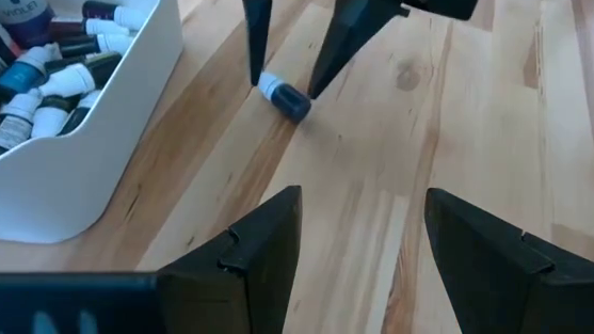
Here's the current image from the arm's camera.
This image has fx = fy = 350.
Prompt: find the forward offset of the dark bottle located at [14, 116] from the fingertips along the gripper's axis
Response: 9.9 centimeters.

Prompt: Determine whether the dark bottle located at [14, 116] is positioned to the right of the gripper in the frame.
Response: No.

